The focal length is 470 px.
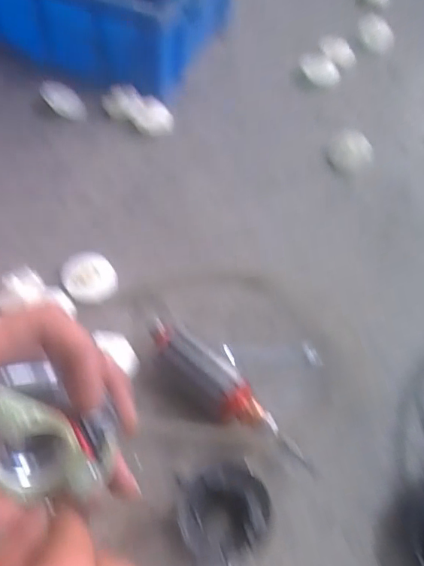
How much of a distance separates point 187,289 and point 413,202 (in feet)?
1.135

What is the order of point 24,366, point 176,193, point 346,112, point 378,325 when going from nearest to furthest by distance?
point 24,366
point 378,325
point 176,193
point 346,112

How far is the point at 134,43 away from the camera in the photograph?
0.704 meters

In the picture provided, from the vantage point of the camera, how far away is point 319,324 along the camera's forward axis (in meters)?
0.535

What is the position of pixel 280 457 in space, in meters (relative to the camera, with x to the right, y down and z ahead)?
(0.063, 0.161, 0.437)

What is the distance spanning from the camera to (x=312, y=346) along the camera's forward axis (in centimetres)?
52.1

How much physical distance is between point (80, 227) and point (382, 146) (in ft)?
1.466

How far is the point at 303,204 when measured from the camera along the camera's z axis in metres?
0.634

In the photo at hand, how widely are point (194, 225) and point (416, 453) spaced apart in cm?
37.0

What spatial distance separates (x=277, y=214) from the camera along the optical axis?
0.626 meters

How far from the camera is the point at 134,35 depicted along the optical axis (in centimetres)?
68.4

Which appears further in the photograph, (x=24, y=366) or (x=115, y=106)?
(x=115, y=106)

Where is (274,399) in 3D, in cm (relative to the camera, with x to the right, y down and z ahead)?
(6.4, 11.9, 48.4)

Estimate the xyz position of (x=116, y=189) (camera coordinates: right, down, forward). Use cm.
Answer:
(-13.0, -12.6, 64.2)

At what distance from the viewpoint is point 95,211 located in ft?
2.023

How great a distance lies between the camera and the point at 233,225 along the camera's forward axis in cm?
62.9

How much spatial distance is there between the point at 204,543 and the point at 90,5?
2.159 ft

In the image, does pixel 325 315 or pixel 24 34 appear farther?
pixel 24 34

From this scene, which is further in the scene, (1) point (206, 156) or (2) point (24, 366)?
(1) point (206, 156)

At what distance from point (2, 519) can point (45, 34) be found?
0.723 m

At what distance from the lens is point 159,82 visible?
2.600 feet

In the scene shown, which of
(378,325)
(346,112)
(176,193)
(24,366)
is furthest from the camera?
(346,112)

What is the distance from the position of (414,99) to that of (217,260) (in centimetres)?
42.1
